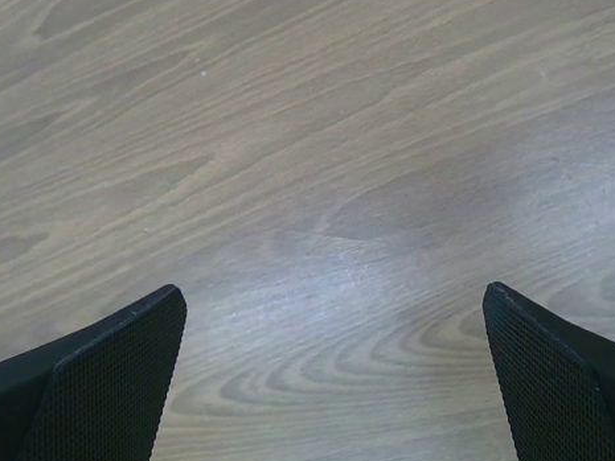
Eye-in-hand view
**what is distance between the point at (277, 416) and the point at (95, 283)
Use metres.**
0.147

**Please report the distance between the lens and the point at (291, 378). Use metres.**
0.276

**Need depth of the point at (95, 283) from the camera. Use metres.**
0.338

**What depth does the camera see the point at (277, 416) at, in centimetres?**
27.7

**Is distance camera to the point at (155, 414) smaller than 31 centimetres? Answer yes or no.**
yes

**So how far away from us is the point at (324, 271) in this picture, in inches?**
10.9

